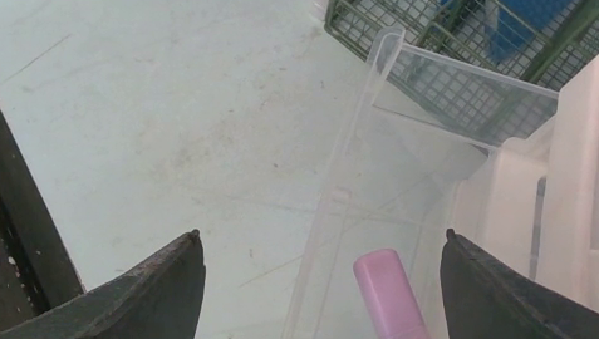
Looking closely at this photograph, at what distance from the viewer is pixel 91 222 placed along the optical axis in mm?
407

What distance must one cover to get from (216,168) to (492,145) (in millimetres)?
215

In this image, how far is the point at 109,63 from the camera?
0.463m

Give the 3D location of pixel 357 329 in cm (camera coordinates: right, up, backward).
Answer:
(4.3, -11.9, -39.9)

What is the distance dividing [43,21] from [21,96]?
73 millimetres

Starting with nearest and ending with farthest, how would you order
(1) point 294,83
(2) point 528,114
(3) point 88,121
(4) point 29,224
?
(2) point 528,114 < (4) point 29,224 < (3) point 88,121 < (1) point 294,83

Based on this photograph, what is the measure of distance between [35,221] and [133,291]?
1.140 feet

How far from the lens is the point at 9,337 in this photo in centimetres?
8.4

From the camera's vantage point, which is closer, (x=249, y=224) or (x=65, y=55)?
(x=249, y=224)

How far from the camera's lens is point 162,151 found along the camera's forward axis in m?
0.437

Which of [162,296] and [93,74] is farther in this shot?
[93,74]

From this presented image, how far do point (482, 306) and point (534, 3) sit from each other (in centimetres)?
43.4

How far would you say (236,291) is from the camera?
40.0 centimetres

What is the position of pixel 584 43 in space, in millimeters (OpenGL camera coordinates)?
(293, 129, -541)

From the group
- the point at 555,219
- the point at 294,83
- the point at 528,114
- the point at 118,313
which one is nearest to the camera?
the point at 118,313

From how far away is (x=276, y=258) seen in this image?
414 mm

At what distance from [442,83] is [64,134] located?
300 mm

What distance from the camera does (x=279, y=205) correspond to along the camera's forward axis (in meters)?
0.431

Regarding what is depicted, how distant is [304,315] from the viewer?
0.398 metres

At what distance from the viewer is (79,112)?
1.450 ft

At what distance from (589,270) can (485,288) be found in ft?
0.389

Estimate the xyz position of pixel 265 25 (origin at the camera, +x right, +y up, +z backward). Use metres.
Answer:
(-0.030, 0.131, -0.499)

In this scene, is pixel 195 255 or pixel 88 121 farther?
pixel 88 121
